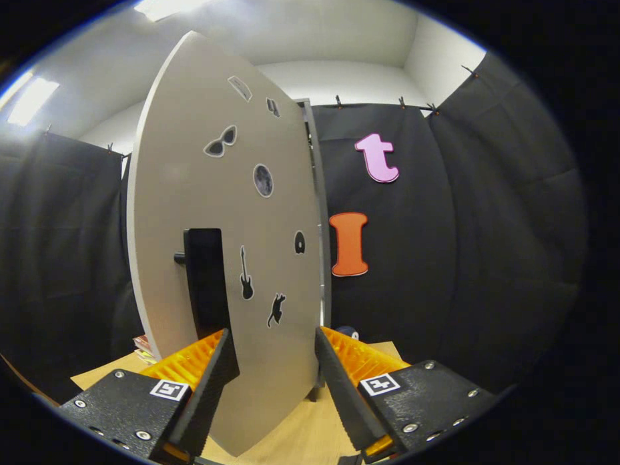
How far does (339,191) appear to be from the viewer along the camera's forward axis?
876mm

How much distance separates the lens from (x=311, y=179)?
1.351 ft

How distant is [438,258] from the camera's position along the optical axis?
831mm

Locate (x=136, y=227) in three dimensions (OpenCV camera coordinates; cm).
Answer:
(-9.8, -0.4, 9.6)

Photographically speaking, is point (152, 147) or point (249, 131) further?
point (249, 131)

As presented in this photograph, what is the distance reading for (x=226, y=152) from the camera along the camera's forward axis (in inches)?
7.14

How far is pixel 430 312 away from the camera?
821mm

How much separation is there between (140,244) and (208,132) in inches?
4.96

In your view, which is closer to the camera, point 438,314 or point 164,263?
point 164,263

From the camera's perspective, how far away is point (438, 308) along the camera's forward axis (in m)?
0.817

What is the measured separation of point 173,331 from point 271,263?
14.7 cm

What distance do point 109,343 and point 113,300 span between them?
0.314m

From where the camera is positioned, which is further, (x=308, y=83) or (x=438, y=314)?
(x=308, y=83)

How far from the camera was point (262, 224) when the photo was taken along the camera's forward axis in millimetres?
233

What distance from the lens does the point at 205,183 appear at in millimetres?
155

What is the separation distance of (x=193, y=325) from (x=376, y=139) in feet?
3.295

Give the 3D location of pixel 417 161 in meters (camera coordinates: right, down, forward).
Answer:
(0.497, -0.365, 0.856)
